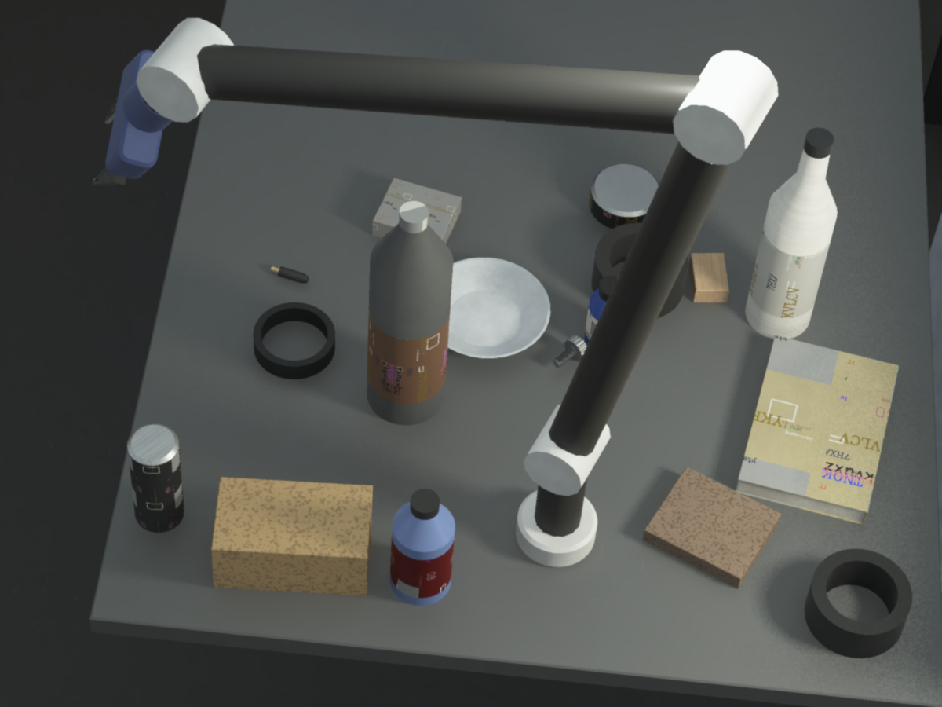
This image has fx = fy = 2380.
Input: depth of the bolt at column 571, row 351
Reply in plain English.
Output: I'd estimate 272 centimeters.
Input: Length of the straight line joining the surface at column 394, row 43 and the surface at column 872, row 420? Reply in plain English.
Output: 81 centimeters
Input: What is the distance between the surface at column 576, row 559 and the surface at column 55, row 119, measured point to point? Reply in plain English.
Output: ~181 centimeters
